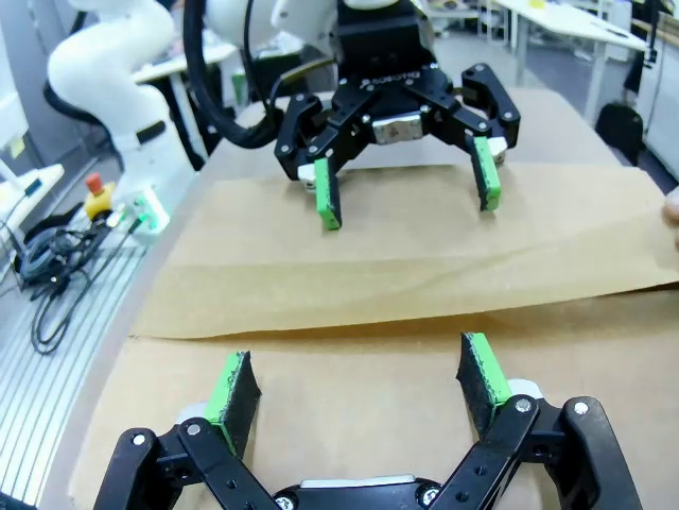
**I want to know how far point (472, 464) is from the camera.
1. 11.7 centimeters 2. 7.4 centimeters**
2. 7.4 centimeters

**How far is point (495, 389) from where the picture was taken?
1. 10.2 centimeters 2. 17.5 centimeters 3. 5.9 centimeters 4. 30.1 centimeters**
1. 10.2 centimeters

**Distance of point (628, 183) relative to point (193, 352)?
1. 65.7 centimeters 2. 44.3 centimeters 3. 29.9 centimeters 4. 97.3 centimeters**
3. 29.9 centimeters

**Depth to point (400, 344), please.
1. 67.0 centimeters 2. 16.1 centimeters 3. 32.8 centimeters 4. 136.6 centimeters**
2. 16.1 centimeters

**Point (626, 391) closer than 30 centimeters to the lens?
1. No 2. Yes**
2. Yes

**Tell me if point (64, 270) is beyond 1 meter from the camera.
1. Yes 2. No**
2. No

